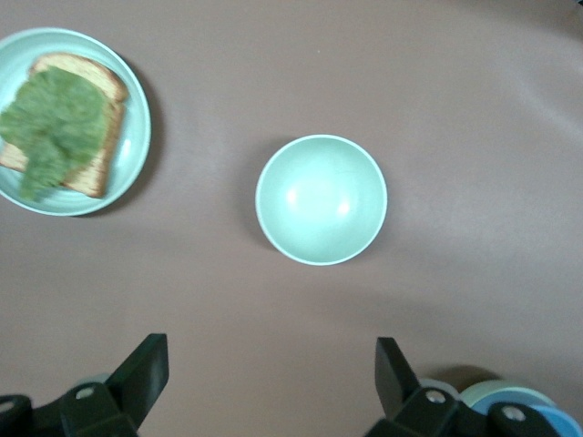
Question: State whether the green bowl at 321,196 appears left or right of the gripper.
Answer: The green bowl at 321,196? right.

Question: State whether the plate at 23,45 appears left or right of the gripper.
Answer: The plate at 23,45? left.

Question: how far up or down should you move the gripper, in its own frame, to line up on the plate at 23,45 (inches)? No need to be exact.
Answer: A correction of 9 inches up.

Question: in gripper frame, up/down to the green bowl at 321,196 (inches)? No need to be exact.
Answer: Offset is 3 inches up.

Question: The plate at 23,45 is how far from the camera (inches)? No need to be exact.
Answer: Close to 15 inches.

